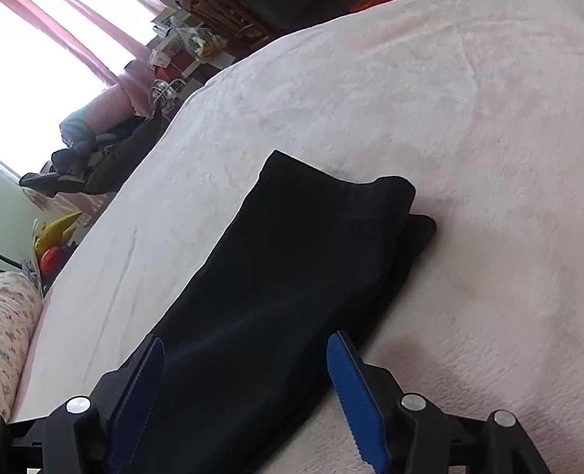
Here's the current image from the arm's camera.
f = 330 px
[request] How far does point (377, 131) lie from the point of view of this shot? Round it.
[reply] Approximately 23 cm
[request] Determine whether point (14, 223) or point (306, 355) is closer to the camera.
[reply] Point (306, 355)
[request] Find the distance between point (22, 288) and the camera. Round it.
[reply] Approximately 89 cm
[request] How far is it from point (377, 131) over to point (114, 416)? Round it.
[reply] Approximately 24 cm
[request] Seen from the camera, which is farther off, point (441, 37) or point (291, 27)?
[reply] Point (291, 27)
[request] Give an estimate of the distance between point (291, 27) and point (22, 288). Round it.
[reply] Approximately 175 cm
